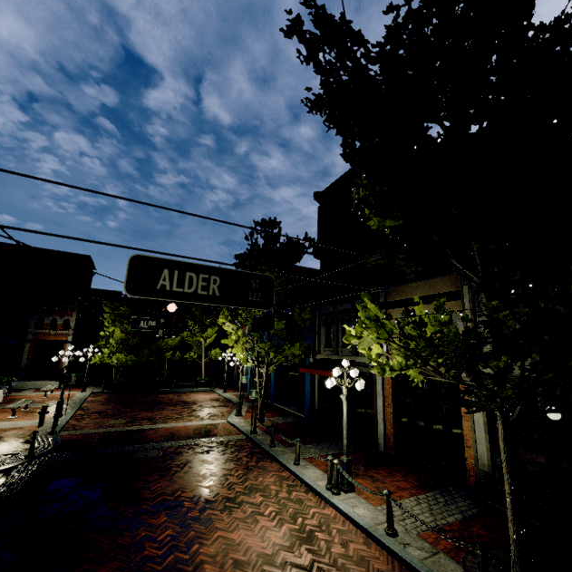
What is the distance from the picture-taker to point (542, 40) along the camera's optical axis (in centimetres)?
401

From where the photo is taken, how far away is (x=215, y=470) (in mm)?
9849

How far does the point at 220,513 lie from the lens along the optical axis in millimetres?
7290

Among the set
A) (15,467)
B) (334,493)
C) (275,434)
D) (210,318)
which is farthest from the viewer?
(210,318)

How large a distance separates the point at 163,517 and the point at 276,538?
2820 mm

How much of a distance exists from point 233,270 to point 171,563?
6.02m

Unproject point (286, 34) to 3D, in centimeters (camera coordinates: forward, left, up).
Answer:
(533, 0, 463)

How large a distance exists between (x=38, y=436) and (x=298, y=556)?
485 inches

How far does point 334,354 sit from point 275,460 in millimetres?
6528

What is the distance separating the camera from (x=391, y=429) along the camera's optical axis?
1194 cm

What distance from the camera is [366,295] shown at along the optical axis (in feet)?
20.9

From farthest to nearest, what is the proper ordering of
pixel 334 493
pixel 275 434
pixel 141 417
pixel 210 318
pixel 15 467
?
pixel 210 318 > pixel 141 417 > pixel 275 434 > pixel 15 467 > pixel 334 493

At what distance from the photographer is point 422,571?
5393 mm

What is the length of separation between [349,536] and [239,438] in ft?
25.5

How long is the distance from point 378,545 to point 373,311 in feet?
16.6

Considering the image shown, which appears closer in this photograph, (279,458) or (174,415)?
(279,458)

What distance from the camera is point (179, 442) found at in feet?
40.7

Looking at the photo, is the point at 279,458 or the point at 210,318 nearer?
the point at 279,458

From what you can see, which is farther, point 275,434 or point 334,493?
point 275,434

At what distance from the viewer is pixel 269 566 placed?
18.3 ft

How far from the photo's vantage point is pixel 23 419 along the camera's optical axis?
1473 centimetres

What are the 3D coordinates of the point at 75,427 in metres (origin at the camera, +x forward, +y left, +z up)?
(14.09, 10.21, -6.85)

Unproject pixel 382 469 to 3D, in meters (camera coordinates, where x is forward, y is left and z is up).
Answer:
(10.18, -3.40, -6.40)
